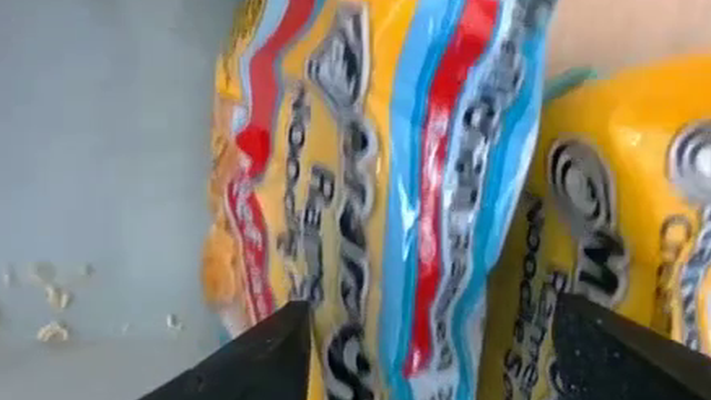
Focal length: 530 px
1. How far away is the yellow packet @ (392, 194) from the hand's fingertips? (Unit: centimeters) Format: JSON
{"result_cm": 3.6}
